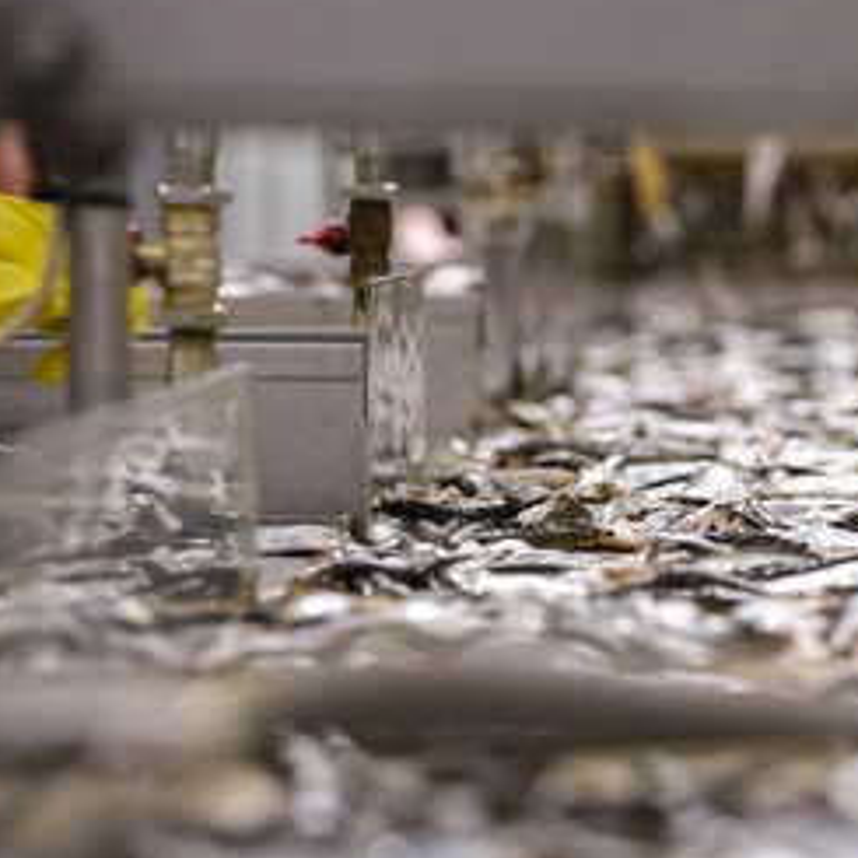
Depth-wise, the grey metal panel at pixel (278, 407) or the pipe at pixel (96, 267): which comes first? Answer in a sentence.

Between the pipe at pixel (96, 267) and the grey metal panel at pixel (278, 407), the nearer to the camera turns out to be the pipe.

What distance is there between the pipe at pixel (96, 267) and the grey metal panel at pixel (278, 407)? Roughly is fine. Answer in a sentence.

The straight-line distance between the pipe at pixel (96, 267) and the grey metal panel at pixel (278, 407) is 0.4 m.

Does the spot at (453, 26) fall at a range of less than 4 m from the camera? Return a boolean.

true

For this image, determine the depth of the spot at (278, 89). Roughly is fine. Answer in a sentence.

From the lens, the spot at (278, 89) is about 1.6 m away.

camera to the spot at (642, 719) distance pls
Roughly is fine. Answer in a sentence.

From where the picture was taken, the spot at (642, 719) is about 1.6 m away.

